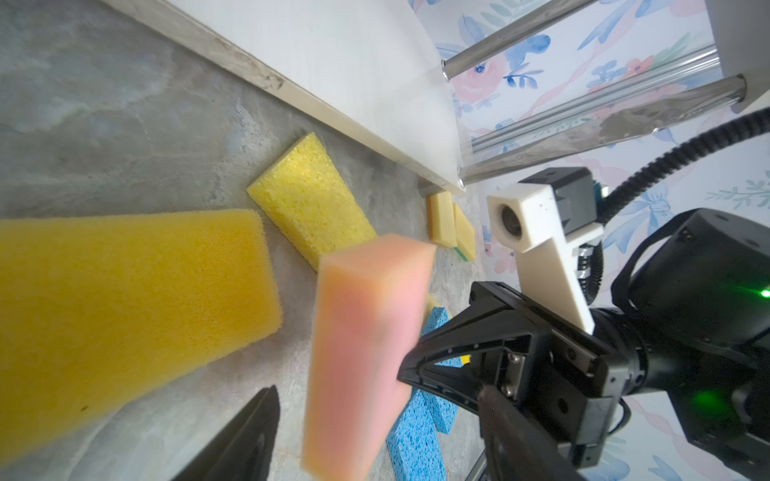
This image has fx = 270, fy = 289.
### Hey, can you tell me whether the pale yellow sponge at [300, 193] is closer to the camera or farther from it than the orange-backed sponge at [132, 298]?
Farther.

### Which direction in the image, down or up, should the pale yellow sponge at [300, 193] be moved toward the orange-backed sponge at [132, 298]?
Down.

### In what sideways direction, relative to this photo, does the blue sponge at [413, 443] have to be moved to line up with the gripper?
Left.

